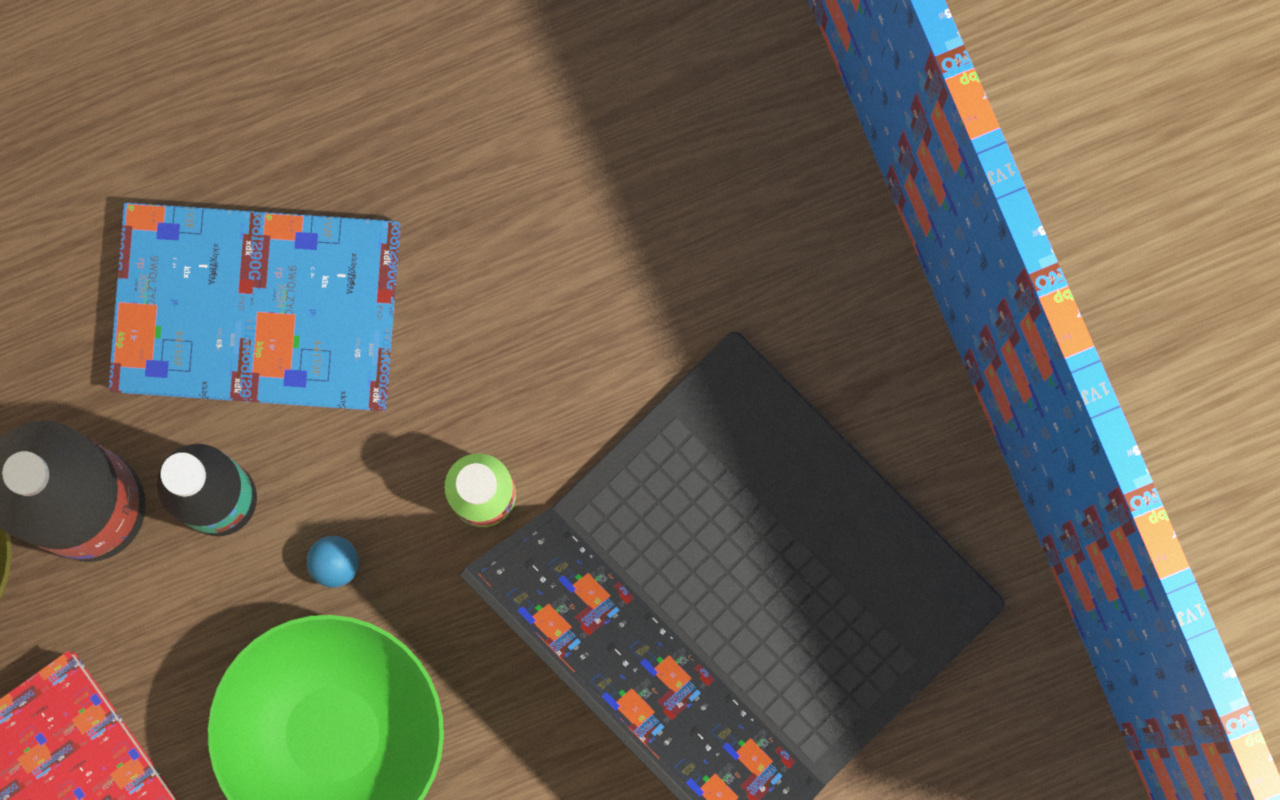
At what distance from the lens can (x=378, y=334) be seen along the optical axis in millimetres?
3064

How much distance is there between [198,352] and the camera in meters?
3.06

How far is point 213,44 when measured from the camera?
3106mm

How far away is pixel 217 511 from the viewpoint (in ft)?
9.59

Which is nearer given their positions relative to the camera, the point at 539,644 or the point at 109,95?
the point at 539,644

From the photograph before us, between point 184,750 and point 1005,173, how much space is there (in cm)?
88.3

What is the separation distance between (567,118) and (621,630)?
1.351 ft

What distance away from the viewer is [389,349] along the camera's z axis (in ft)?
10.11

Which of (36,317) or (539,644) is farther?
(36,317)

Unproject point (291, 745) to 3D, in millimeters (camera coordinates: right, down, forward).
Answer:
(-268, 266, 3048)

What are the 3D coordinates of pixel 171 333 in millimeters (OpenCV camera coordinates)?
(-362, -51, 3065)

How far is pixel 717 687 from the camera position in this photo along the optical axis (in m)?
3.03

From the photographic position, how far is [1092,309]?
4013 millimetres

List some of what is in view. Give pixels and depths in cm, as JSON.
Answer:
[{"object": "bottle", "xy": [206, 490], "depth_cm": 288.3}]

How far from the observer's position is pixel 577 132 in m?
3.10

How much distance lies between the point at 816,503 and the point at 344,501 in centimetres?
36.5

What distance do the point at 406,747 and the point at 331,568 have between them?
0.15 meters
